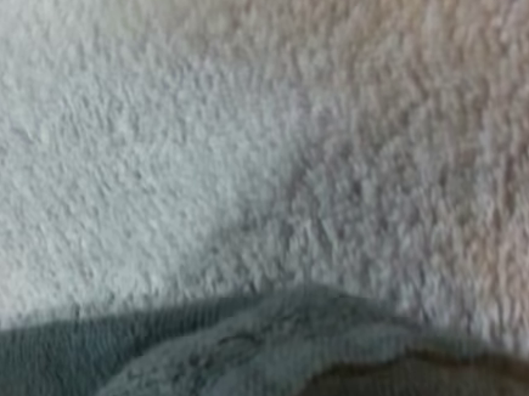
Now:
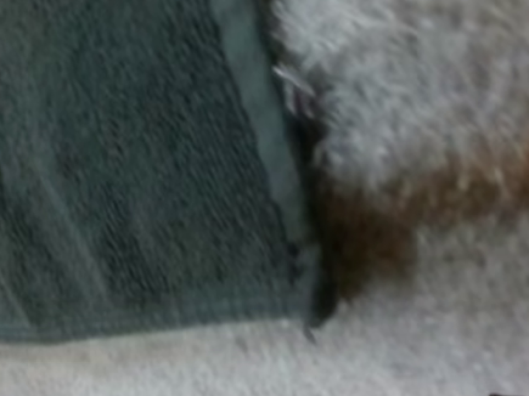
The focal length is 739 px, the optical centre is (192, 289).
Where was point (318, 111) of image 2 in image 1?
out of view
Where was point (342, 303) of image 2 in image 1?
out of view
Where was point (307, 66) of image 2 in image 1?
out of view
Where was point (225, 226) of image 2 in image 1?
out of view
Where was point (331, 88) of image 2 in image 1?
out of view
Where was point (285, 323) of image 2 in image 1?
out of view
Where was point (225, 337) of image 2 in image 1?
out of view
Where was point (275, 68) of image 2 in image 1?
out of view
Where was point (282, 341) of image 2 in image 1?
out of view
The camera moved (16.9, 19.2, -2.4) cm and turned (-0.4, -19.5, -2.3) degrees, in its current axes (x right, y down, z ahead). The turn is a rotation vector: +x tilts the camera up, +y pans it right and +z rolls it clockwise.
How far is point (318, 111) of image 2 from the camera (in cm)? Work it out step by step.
Match in image 1: out of view, so can't triangulate
Depth ≈ 14.7 cm
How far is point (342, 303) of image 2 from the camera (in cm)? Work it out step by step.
Match in image 1: out of view, so can't triangulate
Depth ≈ 16.1 cm
